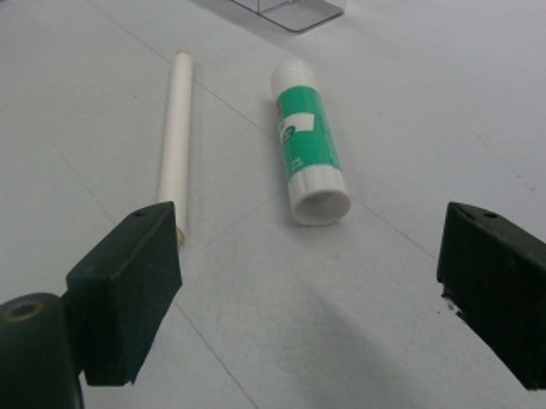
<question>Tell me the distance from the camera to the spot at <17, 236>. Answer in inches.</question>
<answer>6.5in from the camera.</answer>
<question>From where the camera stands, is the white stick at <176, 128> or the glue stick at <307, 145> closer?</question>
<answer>The glue stick is the nearer one.</answer>
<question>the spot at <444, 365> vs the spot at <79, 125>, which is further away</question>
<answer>The spot at <79, 125> is farther.</answer>
